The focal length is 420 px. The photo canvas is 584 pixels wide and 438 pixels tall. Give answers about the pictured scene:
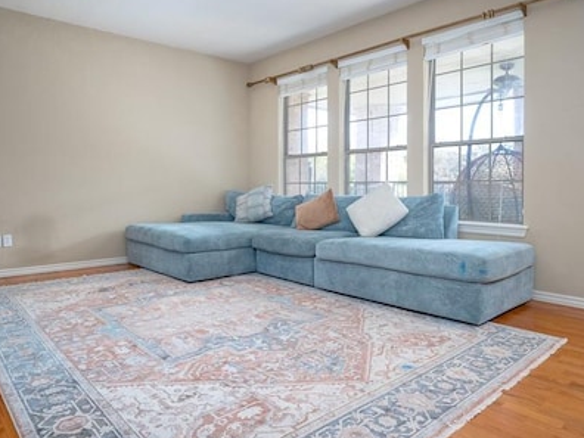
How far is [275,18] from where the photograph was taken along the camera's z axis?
4552 mm

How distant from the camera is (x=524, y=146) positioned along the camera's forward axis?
11.9 feet

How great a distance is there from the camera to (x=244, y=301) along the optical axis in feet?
10.8

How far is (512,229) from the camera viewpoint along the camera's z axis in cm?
367

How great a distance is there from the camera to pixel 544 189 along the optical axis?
3.51m

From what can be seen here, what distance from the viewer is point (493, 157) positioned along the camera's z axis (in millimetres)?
3890

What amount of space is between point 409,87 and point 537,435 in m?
3.45

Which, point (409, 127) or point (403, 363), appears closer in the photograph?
point (403, 363)

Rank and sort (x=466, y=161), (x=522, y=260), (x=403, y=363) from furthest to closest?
1. (x=466, y=161)
2. (x=522, y=260)
3. (x=403, y=363)

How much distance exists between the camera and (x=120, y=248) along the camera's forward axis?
4.99 meters

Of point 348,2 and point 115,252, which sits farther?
point 115,252

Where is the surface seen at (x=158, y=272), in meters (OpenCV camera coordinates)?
(-1.41, 0.56, 4.38)

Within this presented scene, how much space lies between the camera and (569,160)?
11.1 feet

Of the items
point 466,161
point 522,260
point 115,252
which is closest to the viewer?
point 522,260

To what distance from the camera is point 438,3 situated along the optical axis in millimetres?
4057

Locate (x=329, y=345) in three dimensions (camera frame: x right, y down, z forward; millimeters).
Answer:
(203, 712, 2384)

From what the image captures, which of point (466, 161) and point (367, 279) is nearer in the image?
point (367, 279)

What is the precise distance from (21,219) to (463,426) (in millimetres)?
4427

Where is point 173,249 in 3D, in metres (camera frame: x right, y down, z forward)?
(-1.16, 0.30, 4.05)

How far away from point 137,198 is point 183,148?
0.92 metres

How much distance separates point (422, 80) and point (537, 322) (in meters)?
2.43

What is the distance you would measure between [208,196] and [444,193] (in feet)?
10.2

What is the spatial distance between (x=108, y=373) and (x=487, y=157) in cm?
351
